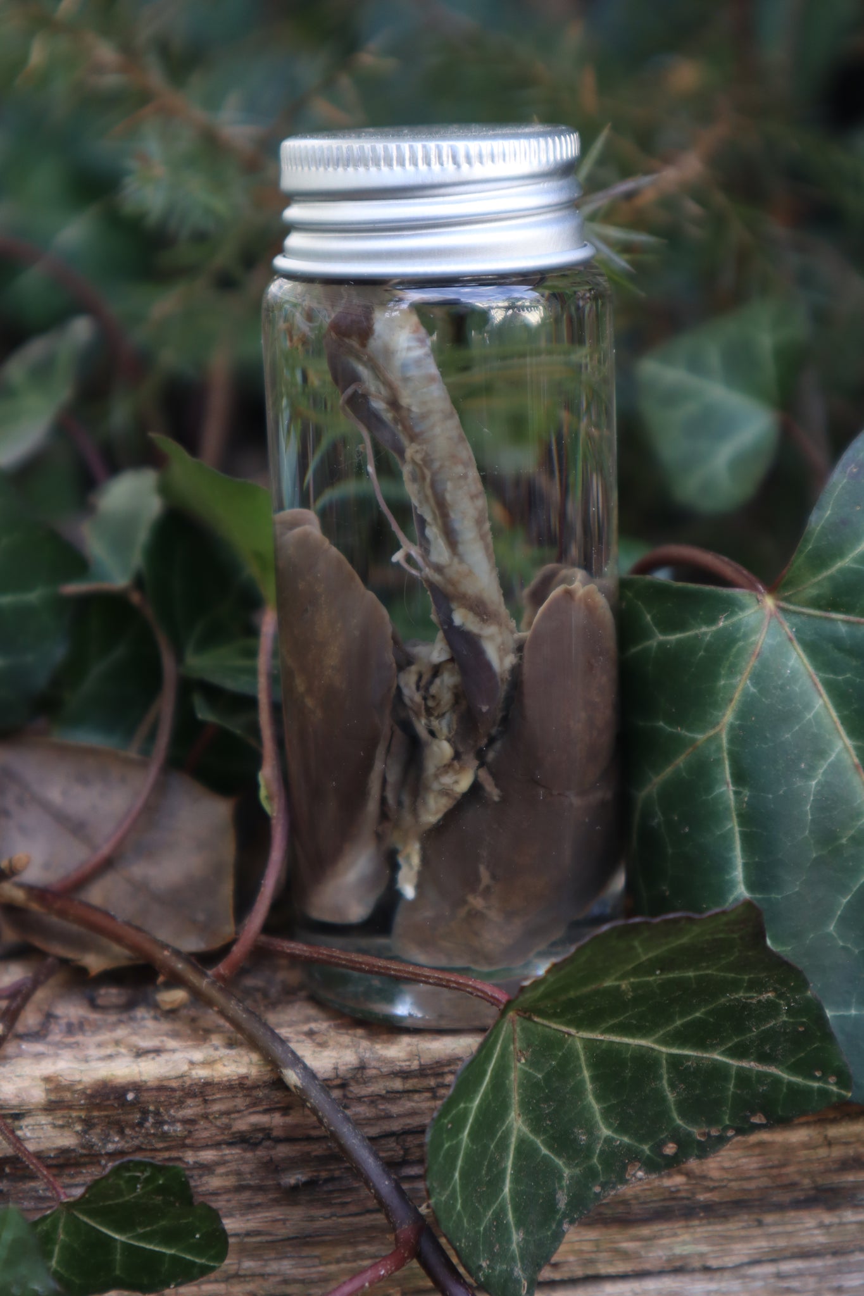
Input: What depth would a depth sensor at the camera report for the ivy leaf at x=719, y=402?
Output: ~7.9 inches
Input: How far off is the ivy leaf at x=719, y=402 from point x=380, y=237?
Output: ~2.9 inches
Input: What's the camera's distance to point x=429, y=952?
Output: ~6.0 inches
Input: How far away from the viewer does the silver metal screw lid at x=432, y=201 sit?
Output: ~5.4 inches
